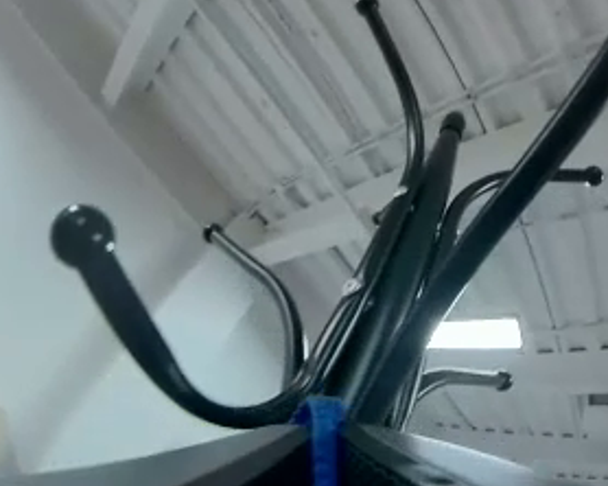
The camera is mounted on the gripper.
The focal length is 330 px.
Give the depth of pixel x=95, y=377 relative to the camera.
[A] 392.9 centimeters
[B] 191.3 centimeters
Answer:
B
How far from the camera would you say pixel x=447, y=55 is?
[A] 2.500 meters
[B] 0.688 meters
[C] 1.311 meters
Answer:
C
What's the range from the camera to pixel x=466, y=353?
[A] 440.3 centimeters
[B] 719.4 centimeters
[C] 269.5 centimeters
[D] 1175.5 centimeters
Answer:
C
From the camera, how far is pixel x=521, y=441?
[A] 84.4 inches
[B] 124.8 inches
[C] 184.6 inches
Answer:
B
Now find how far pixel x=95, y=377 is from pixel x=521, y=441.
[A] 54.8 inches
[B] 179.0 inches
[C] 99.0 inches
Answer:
B
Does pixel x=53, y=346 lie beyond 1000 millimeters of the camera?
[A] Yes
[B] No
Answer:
A
